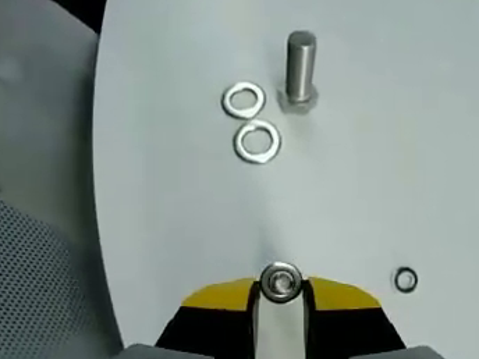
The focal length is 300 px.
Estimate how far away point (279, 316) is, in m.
0.165
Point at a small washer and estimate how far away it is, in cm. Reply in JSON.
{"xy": [242, 86], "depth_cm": 24.4}
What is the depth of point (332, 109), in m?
0.234
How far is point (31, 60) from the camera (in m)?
0.206
